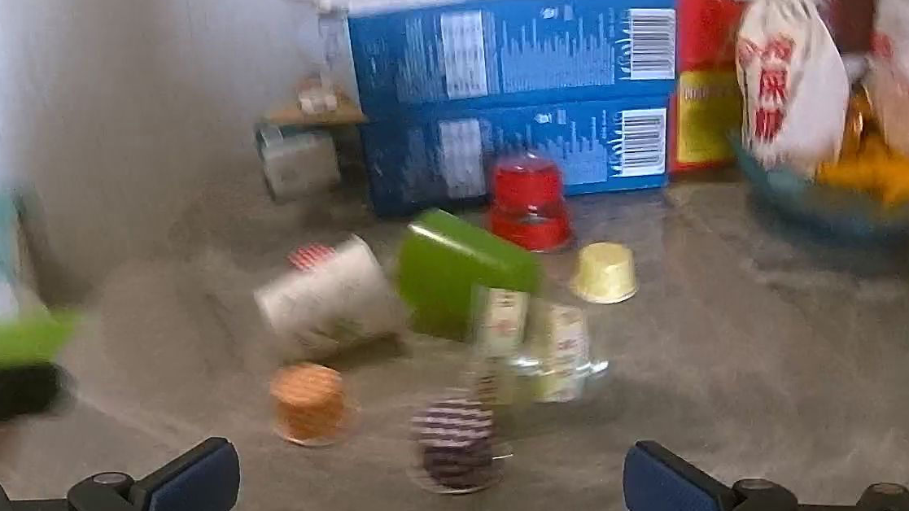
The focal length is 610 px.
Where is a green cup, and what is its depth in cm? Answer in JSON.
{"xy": [461, 272], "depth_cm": 38.2}
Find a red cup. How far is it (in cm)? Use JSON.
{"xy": [527, 203], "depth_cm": 47.3}
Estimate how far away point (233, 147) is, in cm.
77.1
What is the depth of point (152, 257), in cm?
58.0
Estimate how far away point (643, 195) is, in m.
0.568
